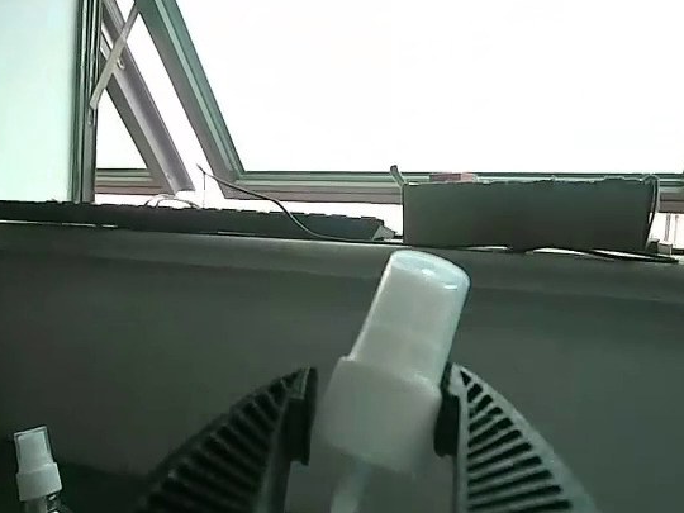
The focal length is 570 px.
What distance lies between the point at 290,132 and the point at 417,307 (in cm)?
93.1

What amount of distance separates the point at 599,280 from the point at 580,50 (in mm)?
496

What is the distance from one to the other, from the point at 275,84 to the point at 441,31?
0.980 ft

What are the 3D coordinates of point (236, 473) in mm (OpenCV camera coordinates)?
(-17, 34, 90)

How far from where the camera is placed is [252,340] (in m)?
0.555

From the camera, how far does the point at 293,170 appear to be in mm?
1067

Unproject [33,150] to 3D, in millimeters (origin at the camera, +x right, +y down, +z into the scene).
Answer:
(-427, -147, 819)

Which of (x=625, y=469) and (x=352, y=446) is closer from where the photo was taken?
(x=352, y=446)

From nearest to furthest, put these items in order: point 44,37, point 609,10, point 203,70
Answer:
point 609,10
point 44,37
point 203,70

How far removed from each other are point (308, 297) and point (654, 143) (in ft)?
1.910

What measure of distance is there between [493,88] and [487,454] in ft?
2.679

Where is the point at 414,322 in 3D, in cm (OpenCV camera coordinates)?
(1.6, 1.5, 12.5)

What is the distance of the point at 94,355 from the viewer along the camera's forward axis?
0.639 metres

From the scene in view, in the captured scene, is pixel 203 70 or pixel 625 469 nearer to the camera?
pixel 625 469

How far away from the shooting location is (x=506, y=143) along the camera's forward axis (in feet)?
2.878

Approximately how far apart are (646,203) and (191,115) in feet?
2.798

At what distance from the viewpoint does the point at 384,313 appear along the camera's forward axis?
128 millimetres

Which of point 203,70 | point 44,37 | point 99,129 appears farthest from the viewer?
point 203,70

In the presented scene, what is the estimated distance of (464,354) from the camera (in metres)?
0.471

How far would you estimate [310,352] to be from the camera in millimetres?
530

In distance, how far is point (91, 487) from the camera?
1.957 feet

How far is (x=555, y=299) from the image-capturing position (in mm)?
440

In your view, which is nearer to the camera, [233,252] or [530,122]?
[233,252]
